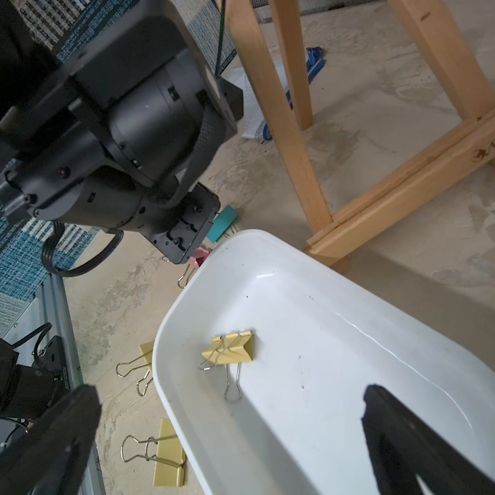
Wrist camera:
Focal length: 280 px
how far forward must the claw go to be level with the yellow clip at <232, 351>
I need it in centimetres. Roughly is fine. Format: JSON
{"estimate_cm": 14}
